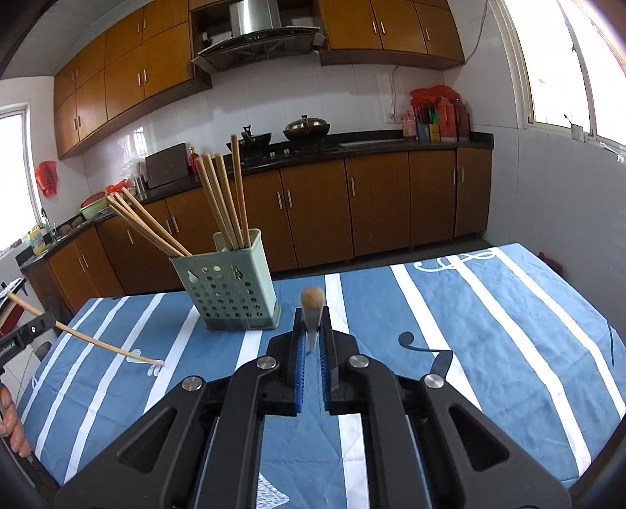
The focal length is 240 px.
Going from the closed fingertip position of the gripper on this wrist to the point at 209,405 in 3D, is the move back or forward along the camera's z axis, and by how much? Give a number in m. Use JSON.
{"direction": "back", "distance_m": 0.071}

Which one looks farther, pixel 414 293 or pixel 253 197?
pixel 253 197

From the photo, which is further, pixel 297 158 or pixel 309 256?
pixel 309 256

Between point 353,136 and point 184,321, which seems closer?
point 184,321

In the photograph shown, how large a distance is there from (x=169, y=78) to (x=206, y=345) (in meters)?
1.779

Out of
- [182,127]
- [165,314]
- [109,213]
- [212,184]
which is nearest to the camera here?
[212,184]

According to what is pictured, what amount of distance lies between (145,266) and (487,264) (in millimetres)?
1991

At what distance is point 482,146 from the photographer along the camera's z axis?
1319mm

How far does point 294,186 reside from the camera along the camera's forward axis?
1.394 m

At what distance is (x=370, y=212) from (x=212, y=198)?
1380 millimetres

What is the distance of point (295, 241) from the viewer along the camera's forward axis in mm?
1563

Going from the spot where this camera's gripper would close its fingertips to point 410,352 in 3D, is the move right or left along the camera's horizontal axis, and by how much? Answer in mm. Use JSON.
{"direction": "right", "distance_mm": 129}

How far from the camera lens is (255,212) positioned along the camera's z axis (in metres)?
1.445

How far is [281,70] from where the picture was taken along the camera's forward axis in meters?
1.505

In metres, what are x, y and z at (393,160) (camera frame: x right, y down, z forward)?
(0.498, -0.579, 1.360)

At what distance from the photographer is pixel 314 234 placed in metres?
1.551

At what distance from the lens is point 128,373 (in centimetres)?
28.2

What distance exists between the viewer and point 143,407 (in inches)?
9.01

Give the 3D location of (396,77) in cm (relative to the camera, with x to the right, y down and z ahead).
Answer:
(71.2, -150.9, 156.9)

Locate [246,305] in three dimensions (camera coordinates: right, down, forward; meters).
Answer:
(-0.098, 0.075, 0.342)

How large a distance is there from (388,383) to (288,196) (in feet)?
4.667

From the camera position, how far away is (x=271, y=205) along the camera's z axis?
1.436 meters

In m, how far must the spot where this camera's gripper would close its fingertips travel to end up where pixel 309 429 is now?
0.175

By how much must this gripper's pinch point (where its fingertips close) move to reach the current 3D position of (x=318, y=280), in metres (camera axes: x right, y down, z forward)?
(0.010, 0.014, 0.337)

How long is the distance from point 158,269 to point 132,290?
0.430m

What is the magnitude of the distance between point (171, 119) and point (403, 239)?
212.3 cm

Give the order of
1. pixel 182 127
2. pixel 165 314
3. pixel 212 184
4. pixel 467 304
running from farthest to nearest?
pixel 182 127
pixel 165 314
pixel 467 304
pixel 212 184
